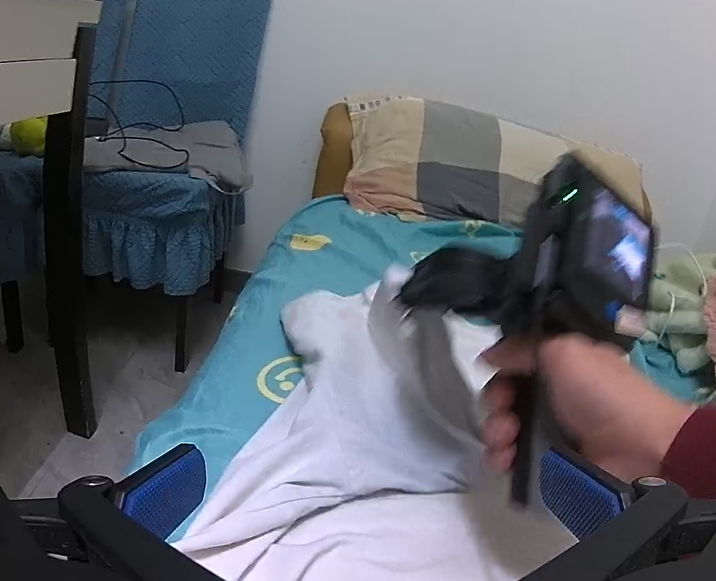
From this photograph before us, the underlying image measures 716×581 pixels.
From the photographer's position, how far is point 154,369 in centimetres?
106.7

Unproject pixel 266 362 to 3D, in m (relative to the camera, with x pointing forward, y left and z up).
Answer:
(0.473, 0.085, -0.066)

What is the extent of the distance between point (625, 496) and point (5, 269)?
1128mm

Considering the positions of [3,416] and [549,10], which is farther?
[549,10]

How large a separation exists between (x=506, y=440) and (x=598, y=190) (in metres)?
0.149

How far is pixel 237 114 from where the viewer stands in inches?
48.44

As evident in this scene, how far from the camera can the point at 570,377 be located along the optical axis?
0.247 meters

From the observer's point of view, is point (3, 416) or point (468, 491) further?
point (3, 416)

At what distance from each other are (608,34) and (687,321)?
0.877 meters

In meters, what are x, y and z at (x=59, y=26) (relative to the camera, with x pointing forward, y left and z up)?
(0.505, 0.370, 0.333)

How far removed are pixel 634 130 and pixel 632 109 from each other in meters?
0.056

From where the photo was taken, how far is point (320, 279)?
663 mm

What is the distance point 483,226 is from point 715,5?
1.057m

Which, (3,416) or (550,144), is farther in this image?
(550,144)

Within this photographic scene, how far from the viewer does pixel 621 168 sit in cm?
112.0

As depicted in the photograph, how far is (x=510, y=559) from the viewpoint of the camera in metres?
0.283

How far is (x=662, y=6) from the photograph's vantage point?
3.551 ft

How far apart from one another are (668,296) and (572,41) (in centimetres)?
77.5

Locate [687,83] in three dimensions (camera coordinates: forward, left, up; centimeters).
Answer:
(115.6, -90.5, 59.6)

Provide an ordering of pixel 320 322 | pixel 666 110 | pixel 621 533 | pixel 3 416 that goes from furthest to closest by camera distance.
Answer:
pixel 666 110
pixel 3 416
pixel 320 322
pixel 621 533

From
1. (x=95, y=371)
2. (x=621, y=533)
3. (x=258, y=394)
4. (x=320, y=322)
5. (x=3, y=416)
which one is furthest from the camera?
(x=95, y=371)

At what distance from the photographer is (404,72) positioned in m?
1.216

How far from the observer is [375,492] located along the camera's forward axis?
0.323 meters
